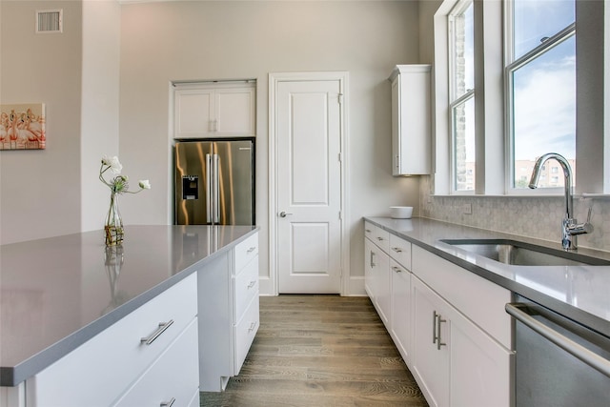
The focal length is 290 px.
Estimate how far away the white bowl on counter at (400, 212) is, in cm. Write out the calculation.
Opposite edges: (390, 212), (412, 212)
True span ≈ 22.5 cm
Apparent span = 412 - 390 = 22 px
Depth = focal length · true span / apparent span = 290 · 22.5 / 22 = 296.6 cm
